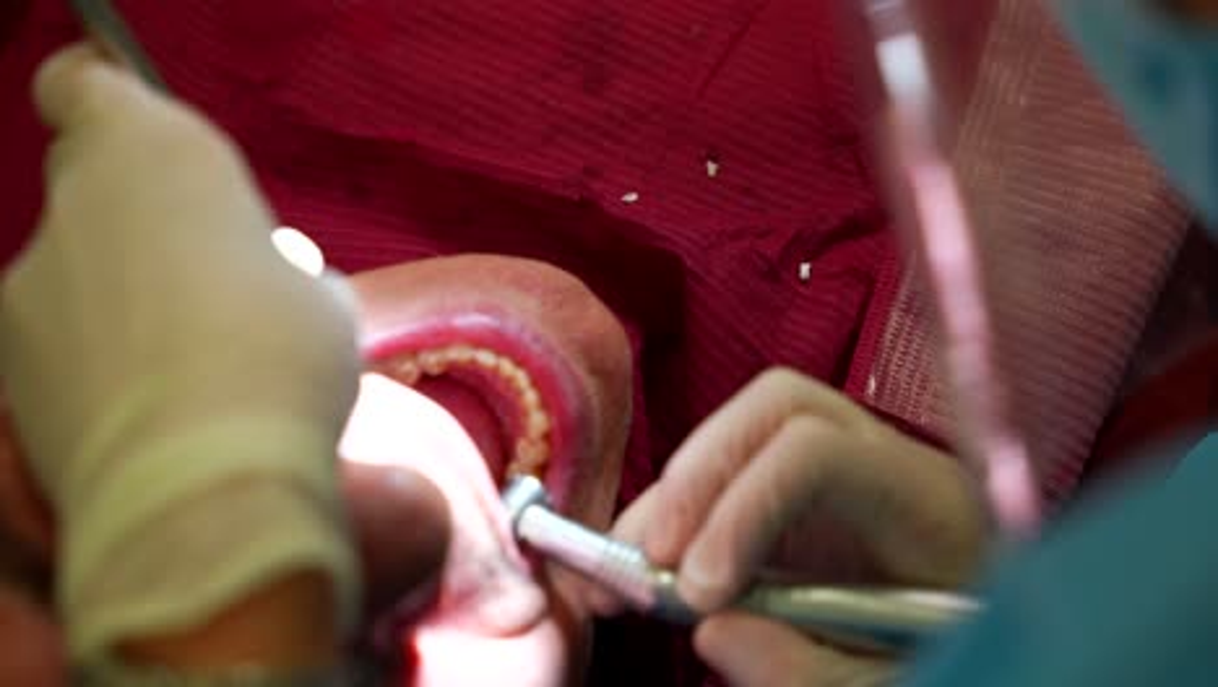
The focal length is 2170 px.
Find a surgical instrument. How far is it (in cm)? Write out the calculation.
Pixel: (769, 602)
Edges: (514, 534), (972, 612)
Size in pixels = √((972 − 514)² + (612 − 534)²) = 465 px
Physical size ≈ 12.5 cm
Distance = focal length × physical size / size in pixels = 2170 × 12.5 / 465 = 58.3 cm
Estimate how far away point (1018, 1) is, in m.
0.728
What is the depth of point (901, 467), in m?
0.586
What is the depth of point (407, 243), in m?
0.750
